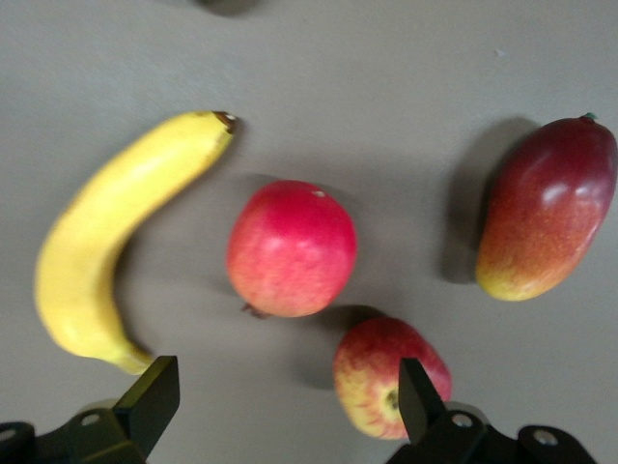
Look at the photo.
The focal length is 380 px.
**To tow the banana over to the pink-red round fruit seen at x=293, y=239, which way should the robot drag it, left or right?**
Right

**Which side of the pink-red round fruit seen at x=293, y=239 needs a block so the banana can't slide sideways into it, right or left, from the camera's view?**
Left

